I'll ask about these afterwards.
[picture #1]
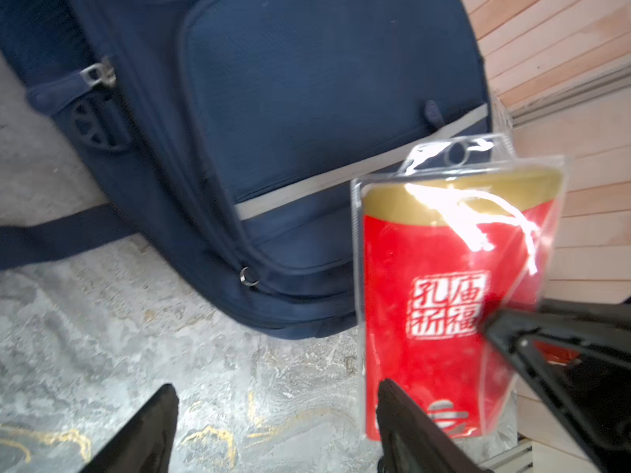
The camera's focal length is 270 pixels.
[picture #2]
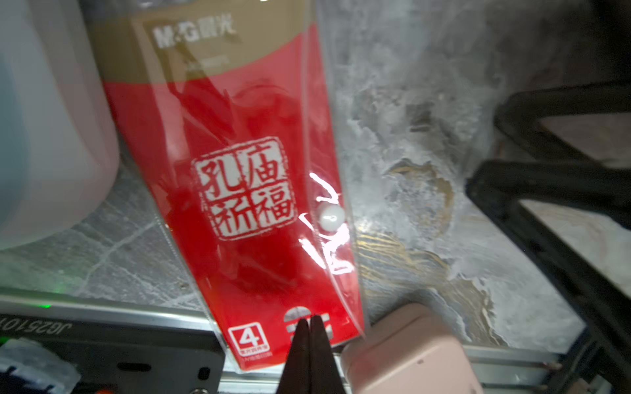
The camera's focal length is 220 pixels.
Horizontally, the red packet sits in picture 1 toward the right.
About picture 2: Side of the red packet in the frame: left.
